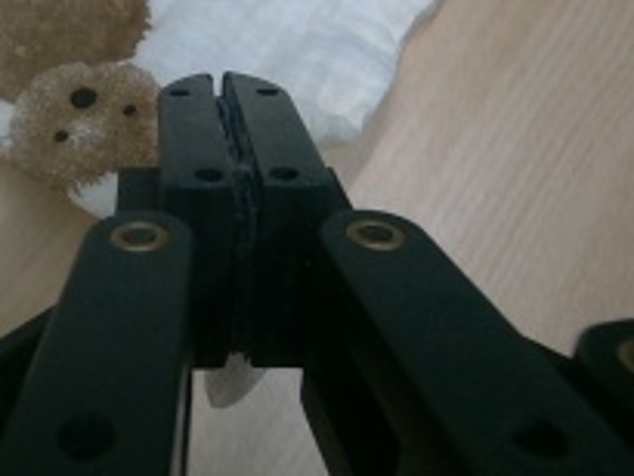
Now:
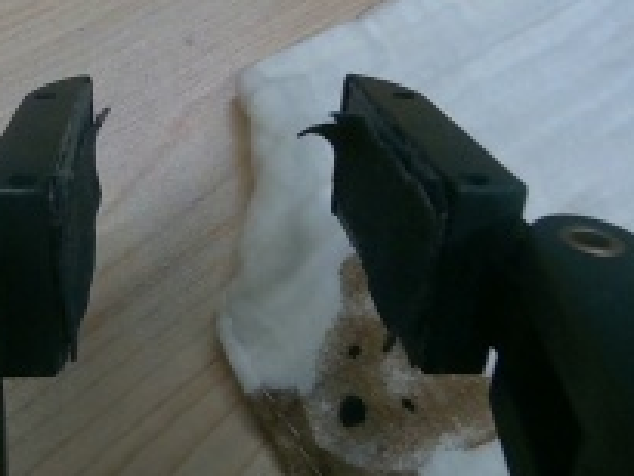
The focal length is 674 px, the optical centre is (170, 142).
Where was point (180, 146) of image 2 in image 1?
out of view
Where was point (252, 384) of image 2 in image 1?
out of view
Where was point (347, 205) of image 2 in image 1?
on the gripper
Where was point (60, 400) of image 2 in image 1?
out of view
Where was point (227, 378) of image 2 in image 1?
out of view
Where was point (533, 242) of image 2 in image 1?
on the gripper
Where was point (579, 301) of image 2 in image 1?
on the gripper
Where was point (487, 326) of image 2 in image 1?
on the gripper
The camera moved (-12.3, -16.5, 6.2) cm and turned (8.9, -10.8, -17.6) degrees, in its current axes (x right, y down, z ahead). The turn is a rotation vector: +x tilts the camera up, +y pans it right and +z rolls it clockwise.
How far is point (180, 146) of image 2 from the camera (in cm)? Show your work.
Match in image 1: out of view, so can't triangulate
Estimated depth ≈ 13.6 cm
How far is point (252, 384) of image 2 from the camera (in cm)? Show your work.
Match in image 1: out of view, so can't triangulate
Estimated depth ≈ 11.9 cm
